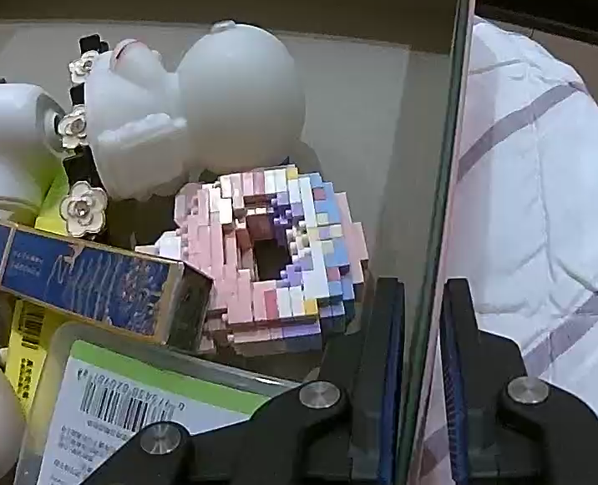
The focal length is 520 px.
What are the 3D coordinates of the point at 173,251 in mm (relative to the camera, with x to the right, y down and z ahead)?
(-34, 3, 135)

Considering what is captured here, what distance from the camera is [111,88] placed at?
134mm

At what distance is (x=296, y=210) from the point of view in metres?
0.137

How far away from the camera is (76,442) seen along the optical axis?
4.34 inches

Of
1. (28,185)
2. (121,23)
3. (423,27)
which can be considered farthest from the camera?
(121,23)

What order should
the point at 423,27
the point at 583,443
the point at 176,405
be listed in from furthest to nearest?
1. the point at 423,27
2. the point at 176,405
3. the point at 583,443

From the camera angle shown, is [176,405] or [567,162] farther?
[567,162]

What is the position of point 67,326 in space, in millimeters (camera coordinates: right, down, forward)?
(-61, 23, 124)

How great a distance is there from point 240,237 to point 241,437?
0.223ft

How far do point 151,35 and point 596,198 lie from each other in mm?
199

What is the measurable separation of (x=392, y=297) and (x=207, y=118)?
6.8 cm

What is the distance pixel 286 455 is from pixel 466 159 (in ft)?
0.422

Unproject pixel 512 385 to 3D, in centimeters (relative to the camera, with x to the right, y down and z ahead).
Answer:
(3.3, 2.4, 7.7)

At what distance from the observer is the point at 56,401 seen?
0.380 feet

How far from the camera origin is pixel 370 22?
19.9 centimetres

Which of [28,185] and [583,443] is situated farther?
[28,185]

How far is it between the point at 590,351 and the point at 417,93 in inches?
4.36

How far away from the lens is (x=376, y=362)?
0.292ft

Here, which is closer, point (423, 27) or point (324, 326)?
point (324, 326)

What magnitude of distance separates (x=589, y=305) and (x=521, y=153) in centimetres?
6.0

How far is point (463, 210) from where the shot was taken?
6.26 inches

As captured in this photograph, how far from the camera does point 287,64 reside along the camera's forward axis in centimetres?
14.4

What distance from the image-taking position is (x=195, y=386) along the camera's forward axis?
11.3cm
